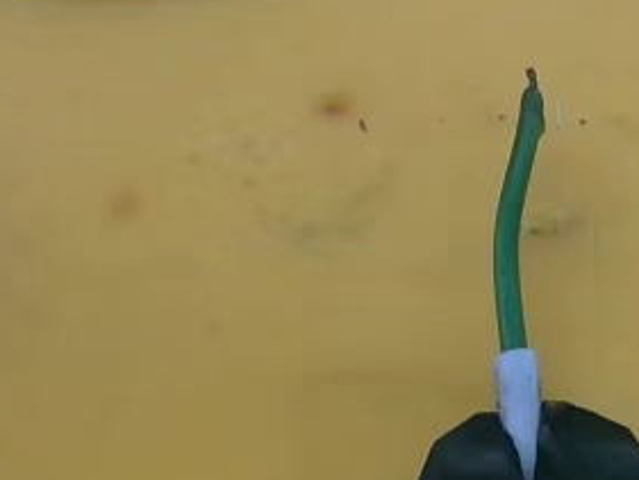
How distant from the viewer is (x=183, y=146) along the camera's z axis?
14.8 cm

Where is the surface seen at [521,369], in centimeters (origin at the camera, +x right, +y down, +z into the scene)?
(2.2, 1.4, 9.5)

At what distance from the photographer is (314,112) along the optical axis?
0.494 feet

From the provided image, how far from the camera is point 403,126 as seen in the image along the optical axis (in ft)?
0.480

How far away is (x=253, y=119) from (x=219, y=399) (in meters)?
0.053

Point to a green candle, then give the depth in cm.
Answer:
(512, 235), 11.7 cm

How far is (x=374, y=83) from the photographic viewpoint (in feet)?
0.505

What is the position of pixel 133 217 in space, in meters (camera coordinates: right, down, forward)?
(-0.027, -0.003, 0.139)

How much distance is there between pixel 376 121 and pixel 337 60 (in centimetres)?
1.7

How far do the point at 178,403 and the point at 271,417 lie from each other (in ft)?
0.041

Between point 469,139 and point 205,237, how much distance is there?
0.044 meters

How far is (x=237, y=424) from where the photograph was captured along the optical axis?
0.372 feet

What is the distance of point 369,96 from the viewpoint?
0.152 m

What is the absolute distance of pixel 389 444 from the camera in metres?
0.108

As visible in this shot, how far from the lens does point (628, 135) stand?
13.9 centimetres

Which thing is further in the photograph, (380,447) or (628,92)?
(628,92)
